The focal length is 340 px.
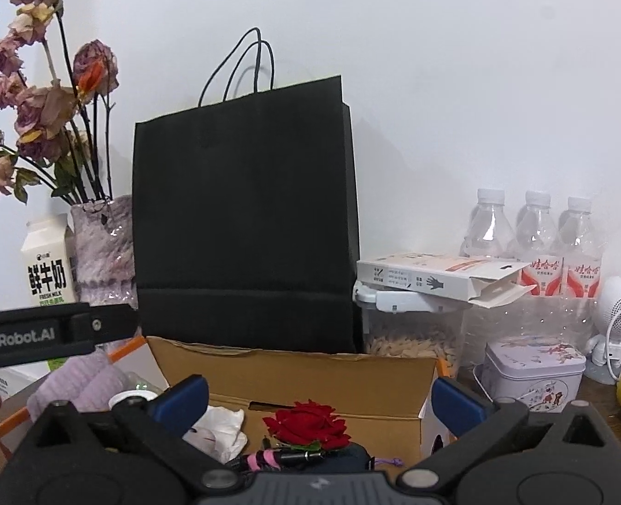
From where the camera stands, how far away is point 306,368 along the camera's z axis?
12.30 inches

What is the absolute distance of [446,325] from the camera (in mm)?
303

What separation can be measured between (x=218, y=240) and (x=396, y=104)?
0.26m

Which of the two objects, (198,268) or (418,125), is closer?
(198,268)

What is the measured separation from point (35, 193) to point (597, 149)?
99.2 cm

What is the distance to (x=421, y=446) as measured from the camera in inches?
9.92

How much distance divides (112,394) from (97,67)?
285mm

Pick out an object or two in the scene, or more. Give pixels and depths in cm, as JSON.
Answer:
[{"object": "black paper bag", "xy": [247, 223], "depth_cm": 32.6}, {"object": "lilac knitted cloth", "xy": [85, 384], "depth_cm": 20.8}, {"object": "grain jar", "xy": [413, 334], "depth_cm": 31.8}, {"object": "tin", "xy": [535, 371], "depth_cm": 25.5}, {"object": "open cardboard box", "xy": [320, 380], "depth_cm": 31.0}]

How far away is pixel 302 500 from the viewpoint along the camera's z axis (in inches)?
1.78

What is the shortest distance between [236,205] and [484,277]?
0.23 metres

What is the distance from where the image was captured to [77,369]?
0.21 m

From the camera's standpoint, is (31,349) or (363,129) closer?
(31,349)

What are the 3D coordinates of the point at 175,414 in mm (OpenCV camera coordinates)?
(-44, 50, 95)

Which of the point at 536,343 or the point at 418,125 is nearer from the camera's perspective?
the point at 536,343

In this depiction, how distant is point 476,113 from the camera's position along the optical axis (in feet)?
1.19

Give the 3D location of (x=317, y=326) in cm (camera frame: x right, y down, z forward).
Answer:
(0.7, 7.0, 31.8)

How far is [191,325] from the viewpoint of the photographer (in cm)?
35.5

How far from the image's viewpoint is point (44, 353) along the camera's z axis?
104 millimetres
